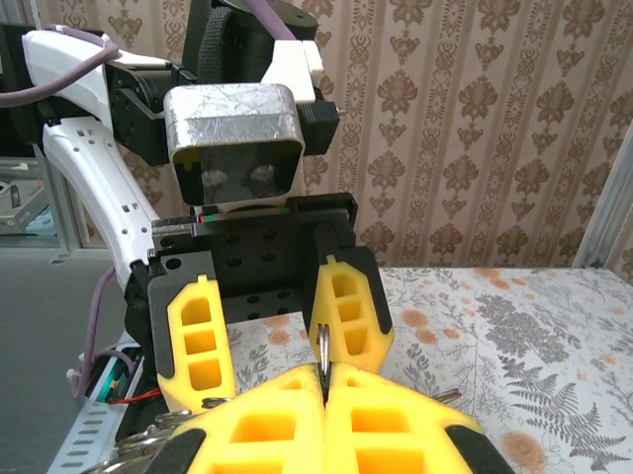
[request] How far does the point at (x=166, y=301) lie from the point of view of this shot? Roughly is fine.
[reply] 15 cm
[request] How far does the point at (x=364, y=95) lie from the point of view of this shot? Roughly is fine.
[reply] 64 cm
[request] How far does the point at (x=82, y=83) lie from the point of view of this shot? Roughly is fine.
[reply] 31 cm
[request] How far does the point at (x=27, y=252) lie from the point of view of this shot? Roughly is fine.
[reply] 67 cm
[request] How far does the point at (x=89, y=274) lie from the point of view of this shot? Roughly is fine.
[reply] 62 cm
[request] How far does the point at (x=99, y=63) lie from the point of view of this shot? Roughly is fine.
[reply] 29 cm
